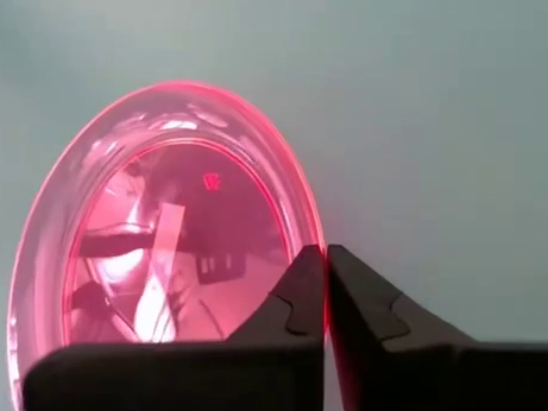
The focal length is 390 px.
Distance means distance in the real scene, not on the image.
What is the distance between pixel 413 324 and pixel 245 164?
0.281ft

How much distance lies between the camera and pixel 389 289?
0.250 feet

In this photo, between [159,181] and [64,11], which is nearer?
[159,181]

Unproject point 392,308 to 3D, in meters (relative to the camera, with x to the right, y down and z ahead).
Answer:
(0.021, 0.018, 0.068)

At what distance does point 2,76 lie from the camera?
286 mm

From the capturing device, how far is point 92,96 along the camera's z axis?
23.4cm

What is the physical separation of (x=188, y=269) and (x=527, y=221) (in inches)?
4.46

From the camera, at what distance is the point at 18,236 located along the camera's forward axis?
22.1cm

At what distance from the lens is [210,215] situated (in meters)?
0.137

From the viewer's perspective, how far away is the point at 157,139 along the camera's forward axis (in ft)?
0.485

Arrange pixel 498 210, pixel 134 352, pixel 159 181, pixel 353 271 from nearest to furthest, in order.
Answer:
pixel 134 352
pixel 353 271
pixel 498 210
pixel 159 181

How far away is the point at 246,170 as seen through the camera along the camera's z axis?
0.134 meters

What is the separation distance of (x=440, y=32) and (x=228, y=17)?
0.111m

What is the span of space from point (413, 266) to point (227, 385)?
108mm

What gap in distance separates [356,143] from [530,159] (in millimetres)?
61

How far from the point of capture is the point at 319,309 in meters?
0.068

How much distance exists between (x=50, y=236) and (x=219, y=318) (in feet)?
0.254

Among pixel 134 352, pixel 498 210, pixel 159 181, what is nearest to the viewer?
pixel 134 352

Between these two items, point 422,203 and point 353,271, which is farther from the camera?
point 422,203

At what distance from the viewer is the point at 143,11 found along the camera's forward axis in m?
0.241

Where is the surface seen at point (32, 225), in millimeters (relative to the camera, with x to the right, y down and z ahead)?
(-96, 8, 155)

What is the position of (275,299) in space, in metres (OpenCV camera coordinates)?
(0.000, 0.018, 0.072)

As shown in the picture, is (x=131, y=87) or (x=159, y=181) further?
(x=131, y=87)
